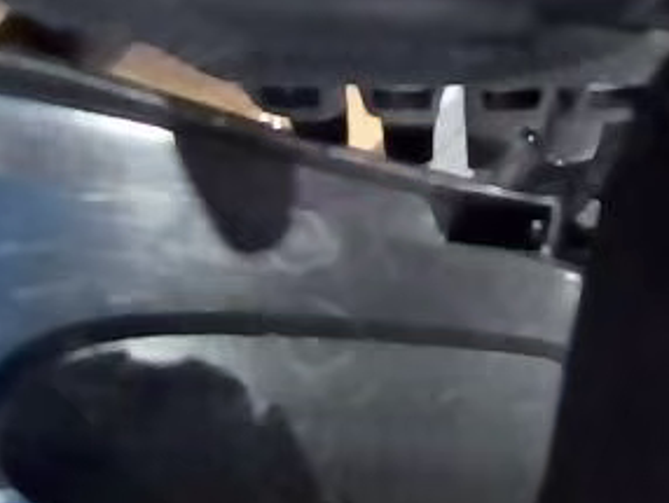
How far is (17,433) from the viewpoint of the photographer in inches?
4.21

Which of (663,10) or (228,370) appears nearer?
(663,10)

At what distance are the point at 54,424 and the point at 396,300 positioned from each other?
50 mm

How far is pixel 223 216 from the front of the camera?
0.331ft

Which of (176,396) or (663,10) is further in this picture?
(176,396)

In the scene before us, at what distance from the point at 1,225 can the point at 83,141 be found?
15 mm

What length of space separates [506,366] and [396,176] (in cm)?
3.7

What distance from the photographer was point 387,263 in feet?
0.344

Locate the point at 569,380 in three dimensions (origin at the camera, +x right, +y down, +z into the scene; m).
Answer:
(0.023, 0.013, 0.066)

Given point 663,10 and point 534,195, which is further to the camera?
point 534,195

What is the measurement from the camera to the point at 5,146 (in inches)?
3.77

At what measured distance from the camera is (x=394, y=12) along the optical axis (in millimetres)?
56

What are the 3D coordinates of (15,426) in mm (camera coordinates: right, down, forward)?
(-43, 24, 107)

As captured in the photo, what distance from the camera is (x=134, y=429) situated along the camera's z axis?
0.109 m

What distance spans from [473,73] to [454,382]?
0.185 ft

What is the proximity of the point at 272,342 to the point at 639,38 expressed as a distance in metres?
0.071

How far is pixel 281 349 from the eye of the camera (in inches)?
4.26

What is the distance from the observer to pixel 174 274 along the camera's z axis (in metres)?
0.103

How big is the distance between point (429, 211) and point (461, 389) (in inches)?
1.16

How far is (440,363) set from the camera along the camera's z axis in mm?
110

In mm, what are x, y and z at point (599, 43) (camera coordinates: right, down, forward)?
(23, -18, 58)
